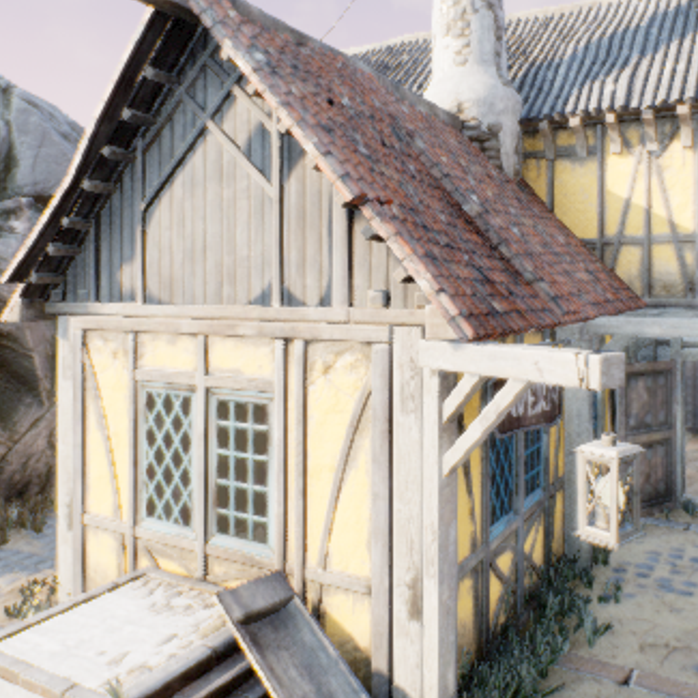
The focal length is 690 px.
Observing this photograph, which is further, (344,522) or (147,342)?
(147,342)

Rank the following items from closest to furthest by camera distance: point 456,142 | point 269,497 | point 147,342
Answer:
point 269,497, point 147,342, point 456,142

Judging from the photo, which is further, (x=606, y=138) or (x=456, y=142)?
(x=606, y=138)

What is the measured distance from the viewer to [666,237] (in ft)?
31.8

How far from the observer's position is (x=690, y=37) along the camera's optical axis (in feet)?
32.9

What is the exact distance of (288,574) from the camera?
5743mm

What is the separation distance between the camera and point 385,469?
514cm

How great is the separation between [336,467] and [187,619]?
5.31ft

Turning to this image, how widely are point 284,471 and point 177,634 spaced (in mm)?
1357

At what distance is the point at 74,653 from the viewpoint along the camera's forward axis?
5.17 m

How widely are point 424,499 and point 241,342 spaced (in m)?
2.02

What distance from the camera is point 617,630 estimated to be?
21.8 ft

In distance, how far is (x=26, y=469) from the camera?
1090cm

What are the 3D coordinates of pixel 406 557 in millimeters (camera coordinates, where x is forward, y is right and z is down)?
(5154, 443, 1495)

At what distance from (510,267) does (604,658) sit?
364cm

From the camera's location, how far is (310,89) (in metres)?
5.88

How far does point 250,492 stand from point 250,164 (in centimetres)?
272

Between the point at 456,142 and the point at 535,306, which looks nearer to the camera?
the point at 535,306

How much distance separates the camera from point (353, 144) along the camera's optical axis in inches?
218

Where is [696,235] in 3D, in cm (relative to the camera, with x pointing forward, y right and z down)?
(944, 506, -166)

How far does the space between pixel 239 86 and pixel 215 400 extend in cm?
266

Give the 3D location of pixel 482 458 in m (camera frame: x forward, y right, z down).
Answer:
(5.89, 1.15, 0.91)

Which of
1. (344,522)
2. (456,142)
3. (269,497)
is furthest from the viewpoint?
(456,142)
